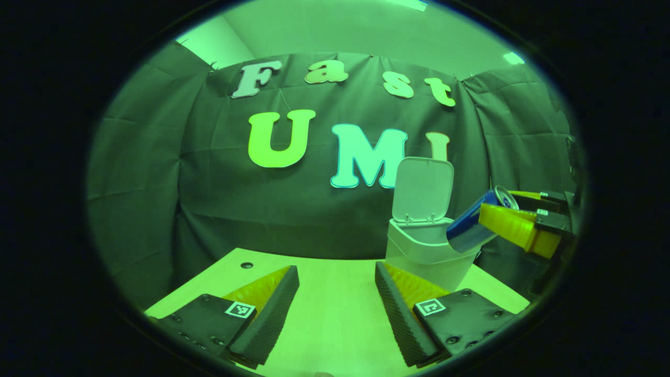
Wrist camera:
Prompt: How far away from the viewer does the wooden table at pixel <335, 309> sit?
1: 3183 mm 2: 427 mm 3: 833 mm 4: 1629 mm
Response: 2

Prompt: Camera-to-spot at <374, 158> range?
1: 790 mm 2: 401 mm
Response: 1

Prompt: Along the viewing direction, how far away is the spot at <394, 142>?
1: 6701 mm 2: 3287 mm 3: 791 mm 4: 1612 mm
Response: 3

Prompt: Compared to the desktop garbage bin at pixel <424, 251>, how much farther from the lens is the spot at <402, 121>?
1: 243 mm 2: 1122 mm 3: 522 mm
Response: 3

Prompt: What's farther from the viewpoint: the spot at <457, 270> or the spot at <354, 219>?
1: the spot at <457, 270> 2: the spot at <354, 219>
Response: 2

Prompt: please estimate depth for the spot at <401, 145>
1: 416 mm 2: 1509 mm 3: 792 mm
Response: 3

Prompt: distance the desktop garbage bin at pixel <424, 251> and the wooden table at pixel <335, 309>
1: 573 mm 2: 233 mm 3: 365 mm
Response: 3

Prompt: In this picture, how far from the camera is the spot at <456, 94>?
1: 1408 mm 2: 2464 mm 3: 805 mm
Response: 3

